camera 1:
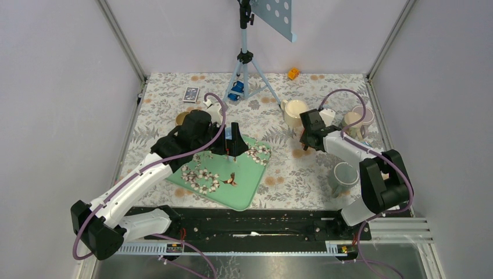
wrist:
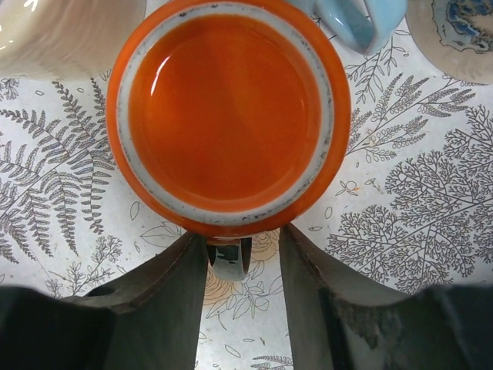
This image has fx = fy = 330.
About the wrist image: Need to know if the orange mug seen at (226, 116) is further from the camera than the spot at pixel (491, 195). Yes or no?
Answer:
no
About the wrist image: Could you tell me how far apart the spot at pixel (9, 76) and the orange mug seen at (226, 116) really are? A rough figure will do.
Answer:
10 centimeters
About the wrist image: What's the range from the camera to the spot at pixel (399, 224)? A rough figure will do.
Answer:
19 centimeters
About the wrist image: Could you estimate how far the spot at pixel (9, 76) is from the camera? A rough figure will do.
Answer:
14 centimeters
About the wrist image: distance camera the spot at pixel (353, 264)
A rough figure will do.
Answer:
20 centimeters
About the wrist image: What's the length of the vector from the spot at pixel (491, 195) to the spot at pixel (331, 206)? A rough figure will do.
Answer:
9 centimeters
